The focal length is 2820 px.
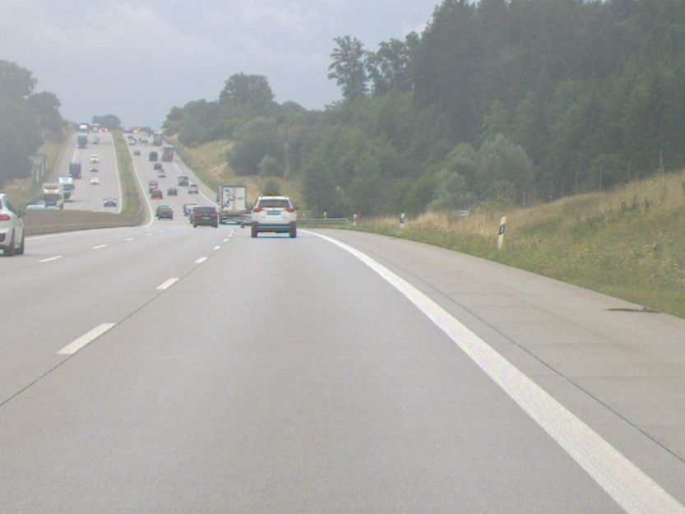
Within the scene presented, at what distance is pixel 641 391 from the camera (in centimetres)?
2160

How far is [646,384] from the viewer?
73.5ft

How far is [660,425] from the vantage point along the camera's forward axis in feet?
60.8

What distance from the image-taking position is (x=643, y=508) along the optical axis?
1367 cm

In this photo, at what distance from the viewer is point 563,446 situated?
17.0 m

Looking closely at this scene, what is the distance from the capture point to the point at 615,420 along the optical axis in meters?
18.8

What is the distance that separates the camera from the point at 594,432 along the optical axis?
18.0m

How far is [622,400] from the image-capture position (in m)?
20.7
